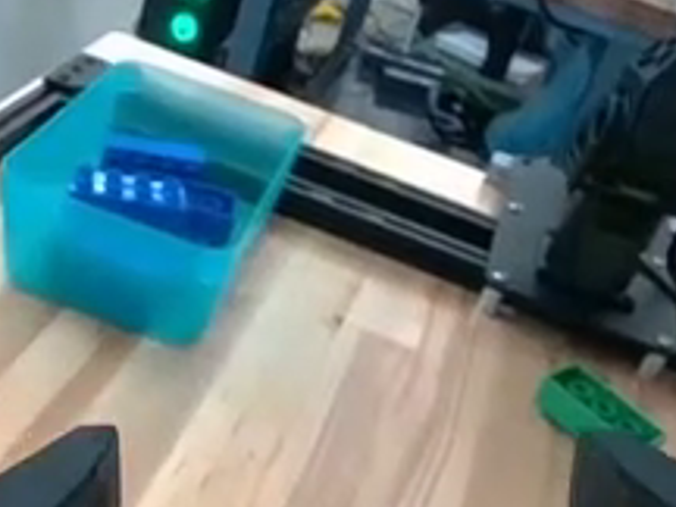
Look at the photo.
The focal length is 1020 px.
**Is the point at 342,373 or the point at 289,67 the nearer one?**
the point at 342,373

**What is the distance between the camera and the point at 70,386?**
0.473 m

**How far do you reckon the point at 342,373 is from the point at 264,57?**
1.295 m

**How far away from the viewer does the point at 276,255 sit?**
0.627 m

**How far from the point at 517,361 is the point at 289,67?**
2.017 m

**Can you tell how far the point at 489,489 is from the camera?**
0.500 m

